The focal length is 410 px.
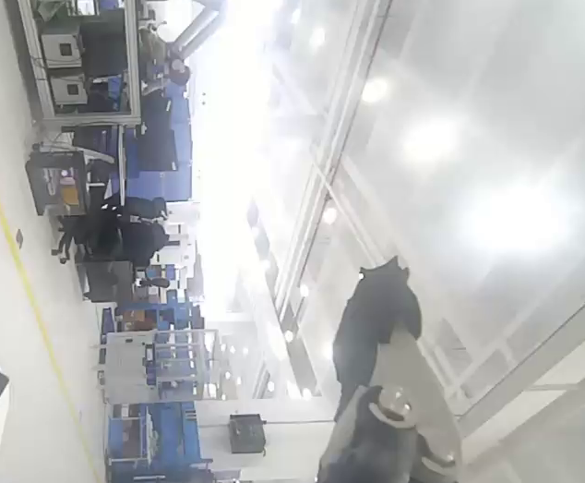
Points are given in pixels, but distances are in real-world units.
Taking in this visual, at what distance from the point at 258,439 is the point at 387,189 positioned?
369.0 cm

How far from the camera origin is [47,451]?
282.4 centimetres

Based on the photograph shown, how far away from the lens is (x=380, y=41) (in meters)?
5.36

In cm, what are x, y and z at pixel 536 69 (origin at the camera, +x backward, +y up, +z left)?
(-401.6, 130.4, -172.9)

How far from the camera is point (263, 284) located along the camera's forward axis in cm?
652.0

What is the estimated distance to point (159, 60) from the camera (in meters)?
3.41

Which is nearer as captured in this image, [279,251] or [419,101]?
[419,101]

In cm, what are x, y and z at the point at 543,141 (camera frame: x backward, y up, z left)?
(-408.3, 76.1, -181.3)

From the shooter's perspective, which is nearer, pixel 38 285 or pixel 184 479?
pixel 38 285

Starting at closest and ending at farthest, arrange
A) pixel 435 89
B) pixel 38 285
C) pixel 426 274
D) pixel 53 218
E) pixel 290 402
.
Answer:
pixel 38 285, pixel 53 218, pixel 435 89, pixel 426 274, pixel 290 402

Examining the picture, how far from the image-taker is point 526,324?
14.907 feet

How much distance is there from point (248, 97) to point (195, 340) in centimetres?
340.9

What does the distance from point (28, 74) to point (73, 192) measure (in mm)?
963

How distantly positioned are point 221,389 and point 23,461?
4.01m

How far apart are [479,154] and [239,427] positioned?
4.26 meters

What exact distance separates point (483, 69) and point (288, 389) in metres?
4.74

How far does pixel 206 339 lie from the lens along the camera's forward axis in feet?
19.87

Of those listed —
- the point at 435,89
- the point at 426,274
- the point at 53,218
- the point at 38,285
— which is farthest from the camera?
the point at 426,274

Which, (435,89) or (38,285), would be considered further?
(435,89)

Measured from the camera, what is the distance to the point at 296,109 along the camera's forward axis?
601.4cm

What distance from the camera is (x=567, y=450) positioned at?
4.83 metres

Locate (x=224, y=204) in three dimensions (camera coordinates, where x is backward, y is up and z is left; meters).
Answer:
(-5.471, 0.483, 0.937)

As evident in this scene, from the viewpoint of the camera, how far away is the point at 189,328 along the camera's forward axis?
5.84m
